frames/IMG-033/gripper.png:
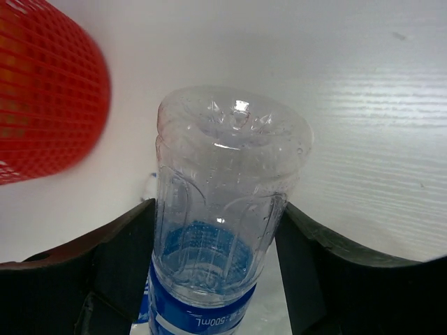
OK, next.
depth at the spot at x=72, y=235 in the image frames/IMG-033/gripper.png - 31.3cm
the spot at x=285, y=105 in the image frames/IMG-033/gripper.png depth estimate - 23.1cm
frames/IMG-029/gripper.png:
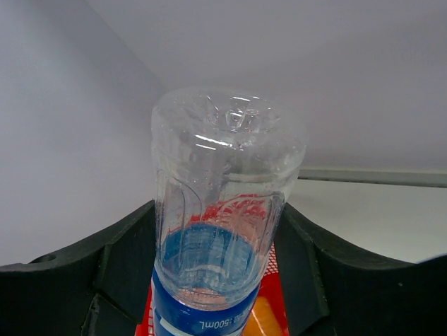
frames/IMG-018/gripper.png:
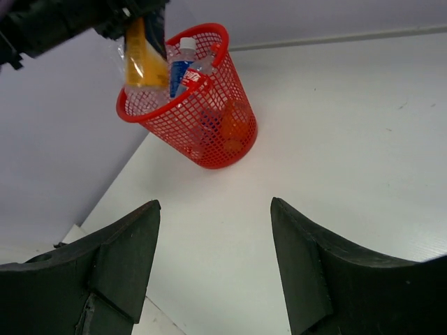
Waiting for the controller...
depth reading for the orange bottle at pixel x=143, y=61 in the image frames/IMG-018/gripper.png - 39.5cm
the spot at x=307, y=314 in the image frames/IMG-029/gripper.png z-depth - 8.1cm
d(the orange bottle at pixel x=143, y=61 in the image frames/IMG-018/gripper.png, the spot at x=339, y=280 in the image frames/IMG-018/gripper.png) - 40.5cm
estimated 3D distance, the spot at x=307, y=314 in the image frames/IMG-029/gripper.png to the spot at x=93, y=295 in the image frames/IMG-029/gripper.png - 6.0cm
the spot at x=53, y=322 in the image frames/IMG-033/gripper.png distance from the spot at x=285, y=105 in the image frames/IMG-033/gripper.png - 21.0cm
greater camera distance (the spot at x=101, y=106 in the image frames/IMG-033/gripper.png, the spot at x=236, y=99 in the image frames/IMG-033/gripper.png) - the spot at x=101, y=106 in the image frames/IMG-033/gripper.png
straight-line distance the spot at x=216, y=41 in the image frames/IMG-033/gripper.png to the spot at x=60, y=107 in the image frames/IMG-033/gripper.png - 14.8cm
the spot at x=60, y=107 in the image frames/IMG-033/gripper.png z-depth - 23.0cm
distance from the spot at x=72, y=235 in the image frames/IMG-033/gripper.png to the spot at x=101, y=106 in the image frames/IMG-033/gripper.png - 15.3cm
